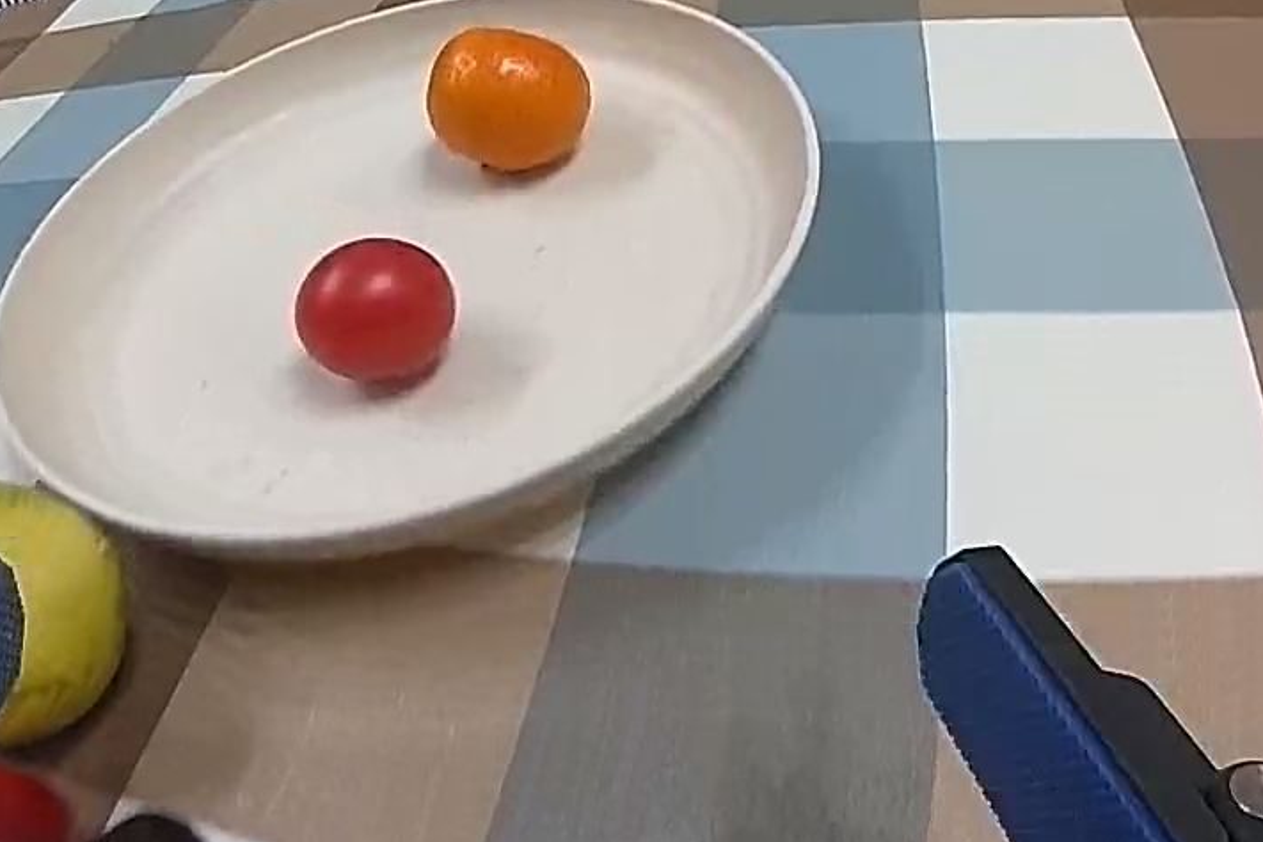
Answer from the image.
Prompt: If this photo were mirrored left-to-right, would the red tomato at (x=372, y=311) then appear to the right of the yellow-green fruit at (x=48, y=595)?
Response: no

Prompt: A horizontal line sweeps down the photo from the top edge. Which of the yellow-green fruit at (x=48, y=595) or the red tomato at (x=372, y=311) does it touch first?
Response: the red tomato

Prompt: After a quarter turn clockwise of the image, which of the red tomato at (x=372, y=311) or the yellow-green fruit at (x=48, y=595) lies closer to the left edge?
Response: the yellow-green fruit

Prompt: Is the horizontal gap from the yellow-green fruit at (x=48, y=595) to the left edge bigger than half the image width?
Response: no

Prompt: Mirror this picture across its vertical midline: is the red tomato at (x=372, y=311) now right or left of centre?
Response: right

